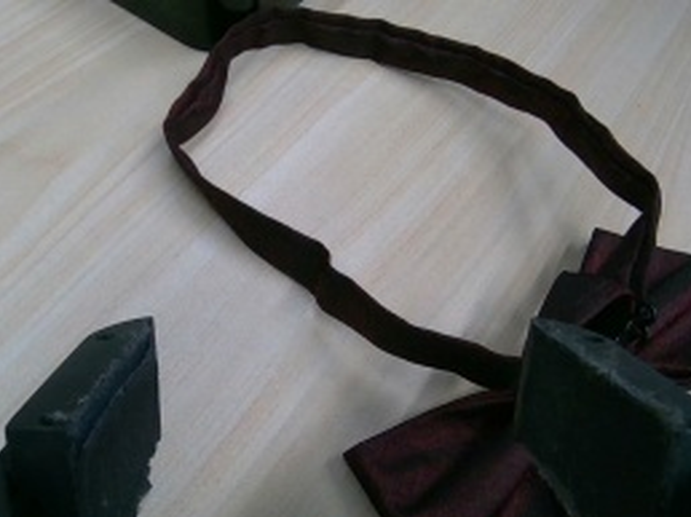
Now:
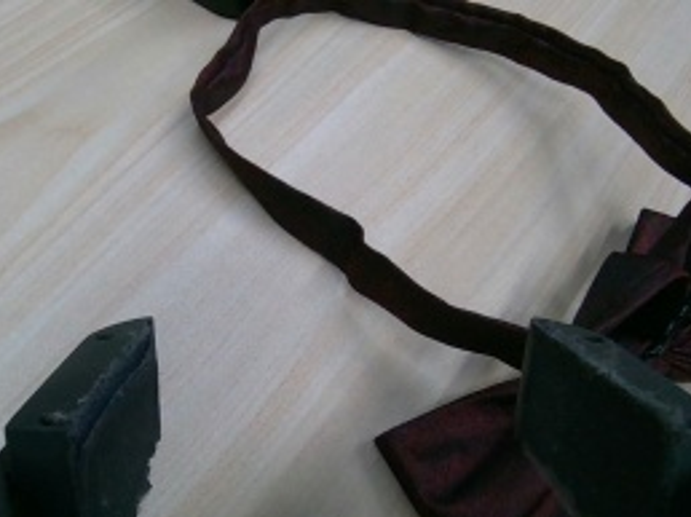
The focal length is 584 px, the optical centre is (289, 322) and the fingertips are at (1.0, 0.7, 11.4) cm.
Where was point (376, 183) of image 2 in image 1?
[343, 207]
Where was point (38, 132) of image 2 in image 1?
[16, 162]
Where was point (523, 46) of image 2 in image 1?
[481, 76]
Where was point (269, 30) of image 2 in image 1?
[239, 62]
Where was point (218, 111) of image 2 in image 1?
[190, 141]
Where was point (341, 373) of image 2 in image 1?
[311, 391]
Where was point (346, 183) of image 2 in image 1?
[314, 208]
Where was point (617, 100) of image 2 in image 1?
[568, 127]
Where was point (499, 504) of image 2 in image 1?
[461, 514]
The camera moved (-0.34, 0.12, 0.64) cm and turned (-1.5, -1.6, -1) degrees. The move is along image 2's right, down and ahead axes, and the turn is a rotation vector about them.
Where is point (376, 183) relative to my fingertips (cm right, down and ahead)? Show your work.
In image 1: (343, 207)
Lens distortion: small
Without the rotation = (343, 207) rotated by (1.5, 1.6, 1) degrees = (362, 192)
Shift in x = 362 - 376 = -14 px
Pixels from centre = 362 - 289 = 73 px
Depth = (focal length * move right - pixels from centre * move ahead) / shift = (584 * (-0.34) - 73 * 0.64) / (-14) = (-198.56 - 46.72) / (-14) = -245.28 / (-14) = 17.5 cm
Right of the camera = (x - centre x) * depth / focal length = (376 - 289) * 17.5 / 584 = 2.6 cm
Down from the camera = (y - centre y) * depth / focal length = (183 - 322) * 17.5 / 584 = -4.2 cm
Offset = (right, down, depth) - fingertips = (2.6, -4.2, 17.5) - (1.0, 0.7, 11.4) = (1.6, -4.9, 6.1) cm
Between the fingers? no
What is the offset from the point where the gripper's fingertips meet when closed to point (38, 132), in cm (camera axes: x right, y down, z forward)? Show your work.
In image 1: (16, 162)
Lens distortion: small
Without the rotation = (16, 162) rotated by (1.5, 1.6, 1) degrees = (37, 143)
Shift in y = 143 - 132 = 11 px
Pixels from centre = 143 - 322 = -179 px
Depth = (focal length * move down - pixels from centre * move ahead) / shift = (584 * 0.12 - (-179) * 0.64) / 11 = (70.08 - (-114.56)) / 11 = 184.64 / 11 = 16.8 cm
Right of the camera = (x - centre x) * depth / focal length = (38 - 289) * 16.8 / 584 = -7.2 cm
Down from the camera = (y - centre y) * depth / focal length = (132 - 322) * 16.8 / 584 = -5.5 cm
Offset = (right, down, depth) - fingertips = (-7.2, -5.5, 16.8) - (1.0, 0.7, 11.4) = (-8.2, -6.2, 5.4) cm
Between the fingers? no
